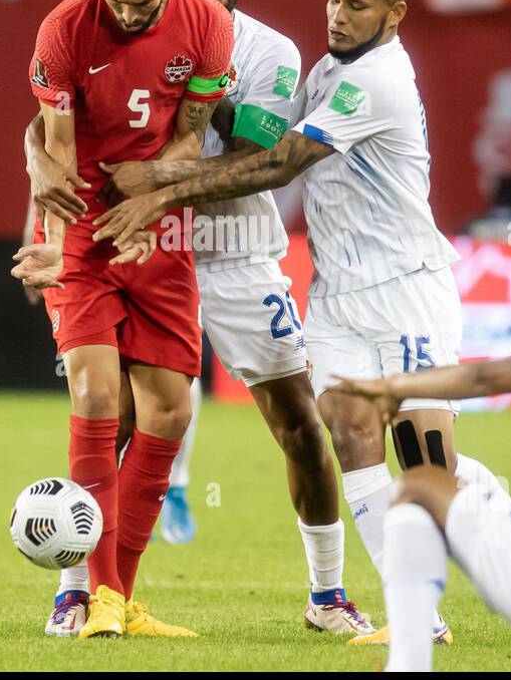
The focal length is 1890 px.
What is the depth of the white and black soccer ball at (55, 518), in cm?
614.5
